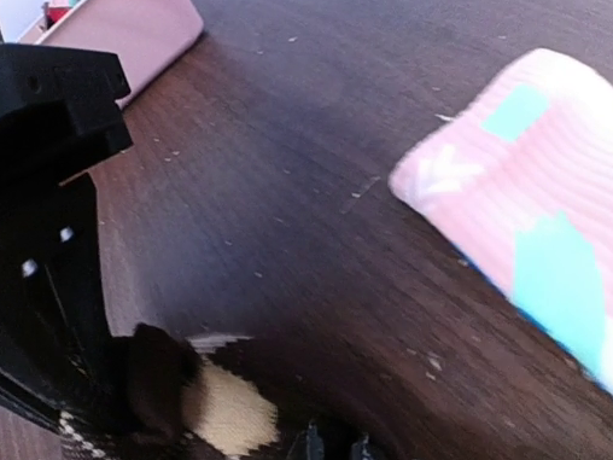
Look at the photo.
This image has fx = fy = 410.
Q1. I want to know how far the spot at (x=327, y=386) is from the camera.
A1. The camera is 11.0 centimetres from the spot at (x=327, y=386).

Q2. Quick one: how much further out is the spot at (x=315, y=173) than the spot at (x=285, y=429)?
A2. Roughly 4.8 centimetres farther from the camera.

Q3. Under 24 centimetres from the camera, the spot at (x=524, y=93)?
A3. Yes

